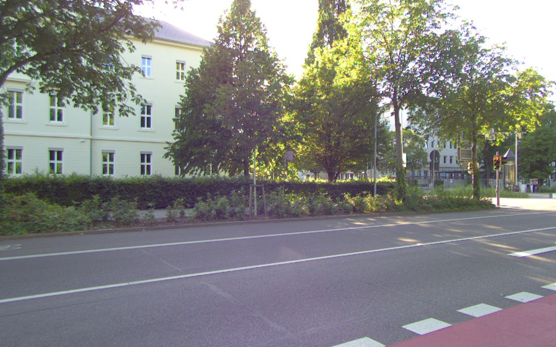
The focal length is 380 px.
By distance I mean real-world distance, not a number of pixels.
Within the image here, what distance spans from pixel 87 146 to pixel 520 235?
2924 centimetres

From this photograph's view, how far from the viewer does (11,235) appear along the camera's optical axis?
9.79 meters

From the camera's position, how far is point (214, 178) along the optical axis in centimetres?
2012

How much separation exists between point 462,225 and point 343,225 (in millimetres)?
3586

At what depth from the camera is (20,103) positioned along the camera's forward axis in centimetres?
2740

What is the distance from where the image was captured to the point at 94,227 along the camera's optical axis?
11.0 m

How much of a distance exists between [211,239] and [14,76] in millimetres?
26098

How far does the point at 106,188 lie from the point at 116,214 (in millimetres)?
5735

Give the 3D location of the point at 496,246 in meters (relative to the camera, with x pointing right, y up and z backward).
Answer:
(4.68, -1.50, -8.40)

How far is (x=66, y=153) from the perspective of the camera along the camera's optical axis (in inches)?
1137

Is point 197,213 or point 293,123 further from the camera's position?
point 293,123

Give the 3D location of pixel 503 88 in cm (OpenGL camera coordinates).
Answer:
(1362, 496, -2373)

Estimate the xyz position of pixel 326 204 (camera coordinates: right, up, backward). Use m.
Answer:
(2.07, -1.32, -16.65)

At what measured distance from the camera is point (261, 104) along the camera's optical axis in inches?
624

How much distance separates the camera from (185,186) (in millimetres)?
19077

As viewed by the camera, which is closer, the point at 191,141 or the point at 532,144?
the point at 191,141

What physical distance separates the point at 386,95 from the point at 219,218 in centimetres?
983

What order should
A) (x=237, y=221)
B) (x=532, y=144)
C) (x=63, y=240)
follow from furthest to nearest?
(x=532, y=144) > (x=237, y=221) > (x=63, y=240)

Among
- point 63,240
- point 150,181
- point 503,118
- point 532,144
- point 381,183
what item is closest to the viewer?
point 63,240

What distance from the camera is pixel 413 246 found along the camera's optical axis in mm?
8348

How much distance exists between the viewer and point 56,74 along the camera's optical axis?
38.4 feet

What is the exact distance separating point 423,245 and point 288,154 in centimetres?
1361
